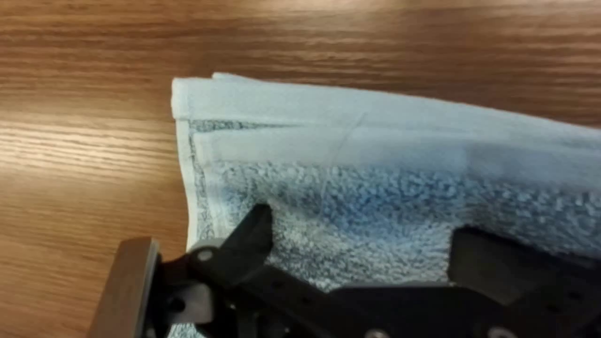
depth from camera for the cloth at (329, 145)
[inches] Around 5.5 in.
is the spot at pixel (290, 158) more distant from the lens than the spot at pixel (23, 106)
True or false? False.
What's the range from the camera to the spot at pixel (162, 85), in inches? Around 6.4 in.
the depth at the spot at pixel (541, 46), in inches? Around 4.6 in.
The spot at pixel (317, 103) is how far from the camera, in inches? Around 5.4 in.
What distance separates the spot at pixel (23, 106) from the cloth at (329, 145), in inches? Around 6.9 in.
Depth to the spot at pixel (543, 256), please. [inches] Around 4.3 in.
